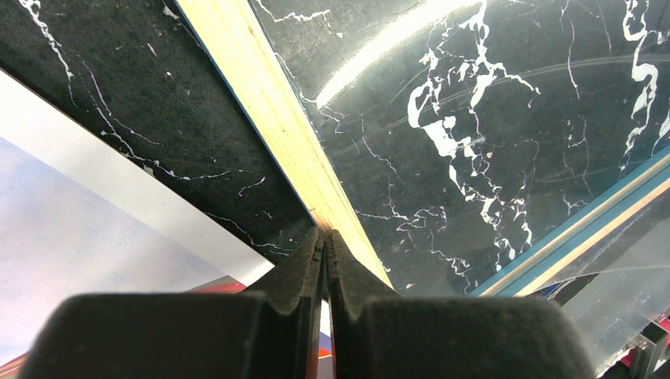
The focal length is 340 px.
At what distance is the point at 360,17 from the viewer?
0.129m

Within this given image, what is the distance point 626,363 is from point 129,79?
3.446 feet

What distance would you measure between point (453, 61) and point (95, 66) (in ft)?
0.464

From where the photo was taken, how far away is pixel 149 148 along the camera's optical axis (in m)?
0.120

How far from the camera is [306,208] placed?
5.49 inches

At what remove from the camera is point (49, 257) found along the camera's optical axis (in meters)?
0.119

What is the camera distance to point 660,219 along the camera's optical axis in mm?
369

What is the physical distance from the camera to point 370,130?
156 mm

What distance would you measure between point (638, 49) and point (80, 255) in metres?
0.318

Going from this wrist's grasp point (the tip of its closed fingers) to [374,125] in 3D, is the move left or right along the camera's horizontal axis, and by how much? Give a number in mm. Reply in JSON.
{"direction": "right", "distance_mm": 23}

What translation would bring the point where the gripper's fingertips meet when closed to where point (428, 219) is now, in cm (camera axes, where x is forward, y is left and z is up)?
(5.4, -6.2, 0.2)

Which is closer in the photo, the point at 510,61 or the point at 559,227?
the point at 510,61

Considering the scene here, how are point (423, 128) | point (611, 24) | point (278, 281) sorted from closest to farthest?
point (278, 281) → point (423, 128) → point (611, 24)

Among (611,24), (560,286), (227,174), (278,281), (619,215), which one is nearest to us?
(278,281)

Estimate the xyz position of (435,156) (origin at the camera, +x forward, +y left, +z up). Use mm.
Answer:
(181, -57, 19)

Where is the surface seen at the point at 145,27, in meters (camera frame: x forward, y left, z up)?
(0.103, 0.056, 0.051)

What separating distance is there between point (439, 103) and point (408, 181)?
0.042m

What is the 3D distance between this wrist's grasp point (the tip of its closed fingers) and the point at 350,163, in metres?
0.036

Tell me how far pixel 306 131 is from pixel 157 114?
0.170ft

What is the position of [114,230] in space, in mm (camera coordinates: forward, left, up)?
(123, 78, -14)

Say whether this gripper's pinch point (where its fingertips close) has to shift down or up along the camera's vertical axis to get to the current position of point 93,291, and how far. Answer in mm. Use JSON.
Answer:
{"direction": "down", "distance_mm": 21}

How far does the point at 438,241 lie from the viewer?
0.218 m

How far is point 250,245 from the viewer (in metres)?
0.158

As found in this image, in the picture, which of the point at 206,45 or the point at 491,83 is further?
the point at 491,83

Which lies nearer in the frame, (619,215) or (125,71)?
(125,71)

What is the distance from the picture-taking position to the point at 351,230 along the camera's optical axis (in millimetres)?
158

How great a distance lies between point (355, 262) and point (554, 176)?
0.207 meters
